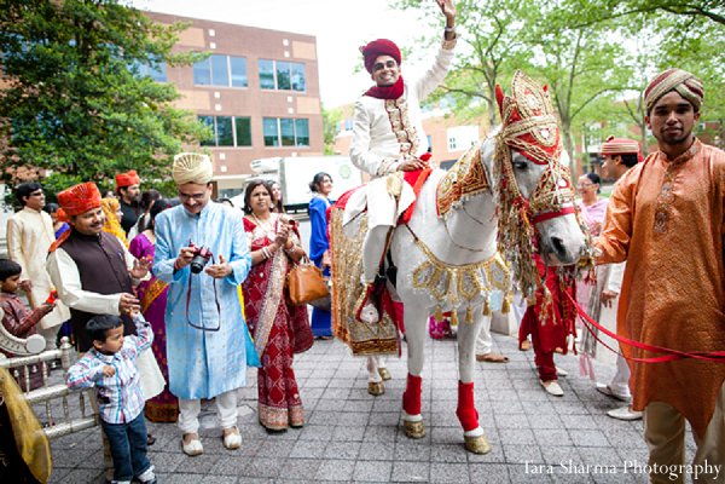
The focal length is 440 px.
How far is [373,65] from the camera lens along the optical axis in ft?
11.2

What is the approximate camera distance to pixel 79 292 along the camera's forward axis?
2.85 meters

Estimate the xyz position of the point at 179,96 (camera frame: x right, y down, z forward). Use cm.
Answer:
(-438, -349, 1045)

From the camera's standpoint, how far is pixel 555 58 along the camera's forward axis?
1733 centimetres

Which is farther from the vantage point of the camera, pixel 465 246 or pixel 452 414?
pixel 452 414

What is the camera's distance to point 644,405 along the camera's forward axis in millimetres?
2273

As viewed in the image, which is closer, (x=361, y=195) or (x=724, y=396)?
(x=724, y=396)

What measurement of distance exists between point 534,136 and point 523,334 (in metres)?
2.83

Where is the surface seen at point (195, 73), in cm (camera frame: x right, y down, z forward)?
(-1025, -1033, 2672)

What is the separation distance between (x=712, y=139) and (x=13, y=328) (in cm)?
2864

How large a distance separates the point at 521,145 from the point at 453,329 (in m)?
4.06

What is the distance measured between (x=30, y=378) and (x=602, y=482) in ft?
14.5

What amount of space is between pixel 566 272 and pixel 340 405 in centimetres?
256

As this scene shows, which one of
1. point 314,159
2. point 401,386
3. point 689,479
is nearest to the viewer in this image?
point 689,479

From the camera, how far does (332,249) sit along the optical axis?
14.0ft

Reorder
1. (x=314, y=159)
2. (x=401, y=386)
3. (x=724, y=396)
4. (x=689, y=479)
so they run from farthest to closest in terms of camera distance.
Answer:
(x=314, y=159)
(x=401, y=386)
(x=689, y=479)
(x=724, y=396)

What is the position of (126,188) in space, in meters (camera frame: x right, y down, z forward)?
(-3.21, -0.73, 5.92)

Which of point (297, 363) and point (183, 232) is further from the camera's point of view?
point (297, 363)

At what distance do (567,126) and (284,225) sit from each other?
64.1 ft

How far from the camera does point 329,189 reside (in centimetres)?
612

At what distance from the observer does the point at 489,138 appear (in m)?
2.40

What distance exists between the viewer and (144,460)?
288 centimetres

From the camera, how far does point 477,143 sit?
257 cm
